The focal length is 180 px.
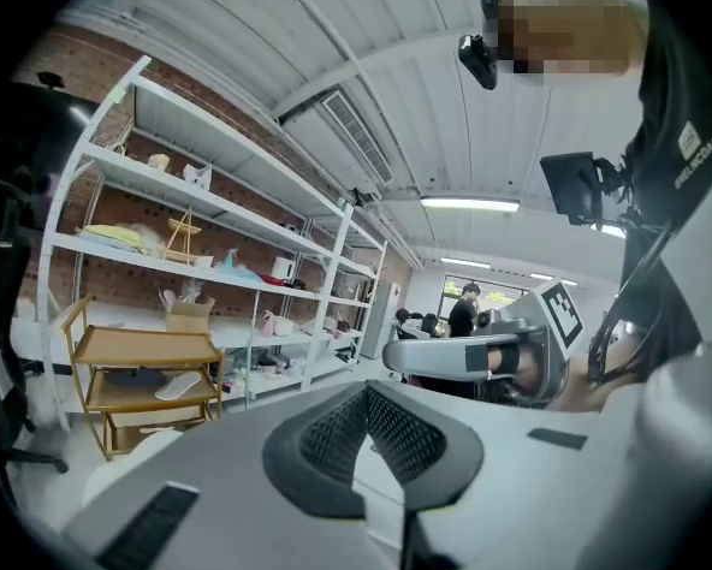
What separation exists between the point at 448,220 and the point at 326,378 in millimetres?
3211

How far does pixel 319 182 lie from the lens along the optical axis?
81.34 inches

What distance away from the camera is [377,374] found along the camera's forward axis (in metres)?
2.599

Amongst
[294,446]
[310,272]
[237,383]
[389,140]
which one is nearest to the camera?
[294,446]

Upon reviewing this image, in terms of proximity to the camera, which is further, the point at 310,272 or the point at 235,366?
the point at 310,272

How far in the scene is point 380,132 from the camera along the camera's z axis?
5.206 ft

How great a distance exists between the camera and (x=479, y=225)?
274.5cm

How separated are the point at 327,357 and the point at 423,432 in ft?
8.124

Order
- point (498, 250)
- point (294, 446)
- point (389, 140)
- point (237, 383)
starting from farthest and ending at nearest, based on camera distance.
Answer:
point (498, 250) > point (389, 140) > point (237, 383) > point (294, 446)

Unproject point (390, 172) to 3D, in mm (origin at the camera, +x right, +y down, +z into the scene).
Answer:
(403, -1351, 1954)

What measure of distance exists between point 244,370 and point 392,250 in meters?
3.836

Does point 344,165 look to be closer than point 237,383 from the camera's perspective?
No

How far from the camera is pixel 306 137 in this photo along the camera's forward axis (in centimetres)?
158.1

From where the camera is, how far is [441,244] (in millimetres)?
3844

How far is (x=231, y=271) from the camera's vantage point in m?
1.039

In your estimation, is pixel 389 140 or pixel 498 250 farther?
pixel 498 250

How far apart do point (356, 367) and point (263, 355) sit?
1472 millimetres

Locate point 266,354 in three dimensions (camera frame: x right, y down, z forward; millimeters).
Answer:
(-961, 737, 1764)

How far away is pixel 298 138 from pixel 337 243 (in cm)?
123.6

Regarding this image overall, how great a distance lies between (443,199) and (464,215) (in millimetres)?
1032

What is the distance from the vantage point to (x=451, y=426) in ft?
0.193

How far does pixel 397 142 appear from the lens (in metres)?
1.561

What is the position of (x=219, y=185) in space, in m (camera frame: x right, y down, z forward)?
(-1.176, -0.856, 1.245)
